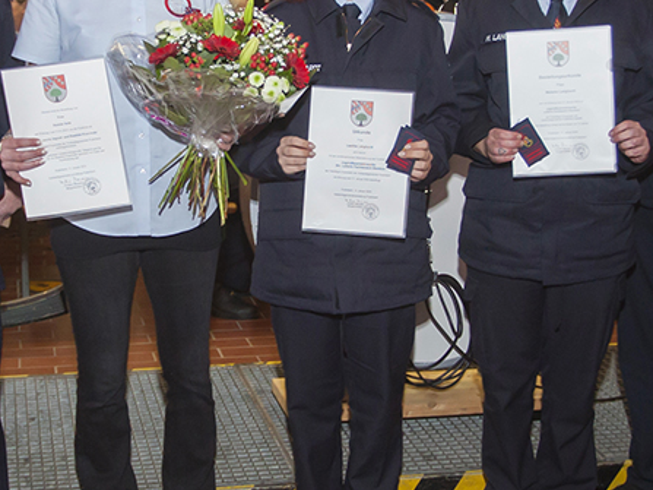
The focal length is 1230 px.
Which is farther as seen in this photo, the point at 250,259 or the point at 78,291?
the point at 250,259

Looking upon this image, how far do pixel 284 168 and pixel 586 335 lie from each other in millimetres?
1003

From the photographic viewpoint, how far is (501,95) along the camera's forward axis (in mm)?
3424

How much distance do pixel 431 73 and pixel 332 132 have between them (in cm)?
35

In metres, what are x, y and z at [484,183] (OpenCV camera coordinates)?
(0.44, -0.17, 3.50)

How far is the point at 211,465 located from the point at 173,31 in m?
1.23

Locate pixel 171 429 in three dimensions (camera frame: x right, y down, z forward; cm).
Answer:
(-43, 51, 336)

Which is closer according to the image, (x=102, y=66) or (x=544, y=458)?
(x=102, y=66)

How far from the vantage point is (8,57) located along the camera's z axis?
10.4 feet

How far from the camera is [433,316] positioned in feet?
15.2

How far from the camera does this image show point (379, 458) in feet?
11.2

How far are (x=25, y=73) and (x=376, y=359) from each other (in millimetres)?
1189

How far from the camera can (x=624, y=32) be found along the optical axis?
3.37m

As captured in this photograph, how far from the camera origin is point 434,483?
403cm

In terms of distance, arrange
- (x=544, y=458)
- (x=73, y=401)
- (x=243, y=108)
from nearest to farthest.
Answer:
(x=243, y=108)
(x=544, y=458)
(x=73, y=401)

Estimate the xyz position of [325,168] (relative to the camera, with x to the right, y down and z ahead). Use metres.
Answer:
(-0.01, -0.19, 3.15)

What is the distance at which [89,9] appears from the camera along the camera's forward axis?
3091mm

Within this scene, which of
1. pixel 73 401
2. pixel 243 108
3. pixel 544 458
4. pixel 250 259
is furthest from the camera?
pixel 250 259

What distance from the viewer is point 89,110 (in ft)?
9.83

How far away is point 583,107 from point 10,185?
1524 mm

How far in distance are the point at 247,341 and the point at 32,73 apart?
3.27 m

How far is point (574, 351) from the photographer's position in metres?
3.52

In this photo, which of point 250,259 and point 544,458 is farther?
point 250,259
